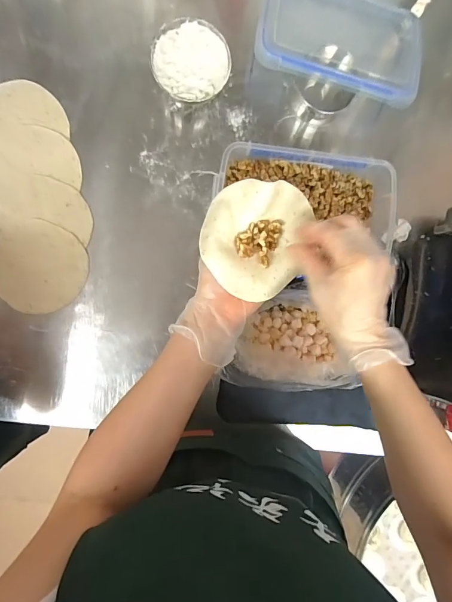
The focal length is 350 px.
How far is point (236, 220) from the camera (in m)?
0.371
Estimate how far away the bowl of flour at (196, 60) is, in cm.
52.6
